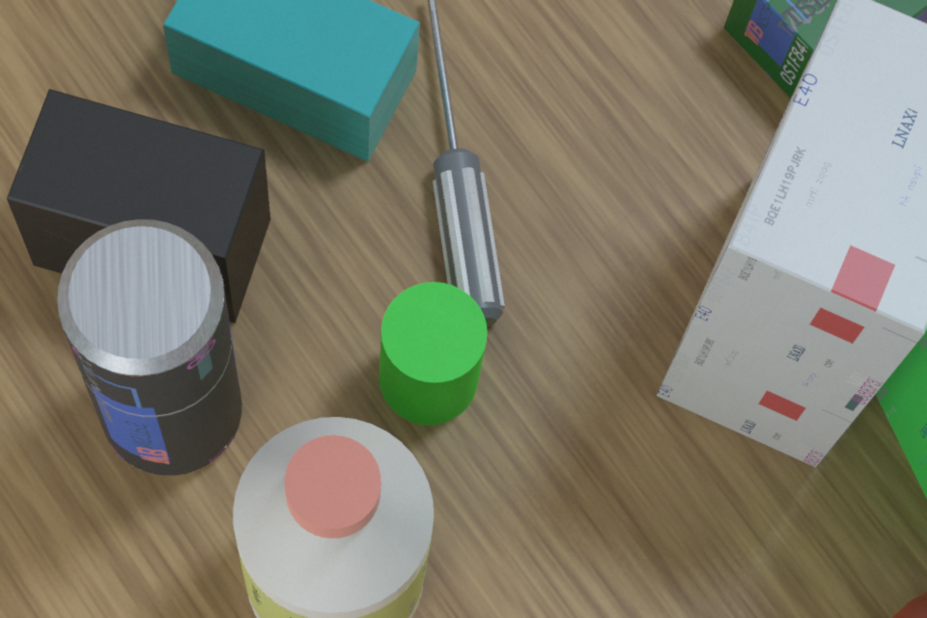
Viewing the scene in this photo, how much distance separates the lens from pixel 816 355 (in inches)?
27.75

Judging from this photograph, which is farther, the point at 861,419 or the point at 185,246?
the point at 861,419

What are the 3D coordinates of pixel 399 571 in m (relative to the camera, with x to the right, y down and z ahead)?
(-0.021, 0.085, 0.682)

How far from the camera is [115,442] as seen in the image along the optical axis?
76.7 cm

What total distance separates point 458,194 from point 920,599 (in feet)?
0.76

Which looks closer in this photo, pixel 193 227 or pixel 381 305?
pixel 193 227

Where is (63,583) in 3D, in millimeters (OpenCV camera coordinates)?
(-147, 101, 774)

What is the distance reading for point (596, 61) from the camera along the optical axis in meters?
0.85

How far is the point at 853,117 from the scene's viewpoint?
674mm

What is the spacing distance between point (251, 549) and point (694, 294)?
230 millimetres

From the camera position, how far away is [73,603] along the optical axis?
2.531 feet

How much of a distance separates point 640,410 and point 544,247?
76 millimetres

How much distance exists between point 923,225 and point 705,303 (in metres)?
0.08

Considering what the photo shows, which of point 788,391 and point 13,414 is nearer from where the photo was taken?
point 788,391

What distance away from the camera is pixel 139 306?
2.197ft

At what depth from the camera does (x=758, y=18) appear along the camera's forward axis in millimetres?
832

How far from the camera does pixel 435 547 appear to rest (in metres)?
0.79
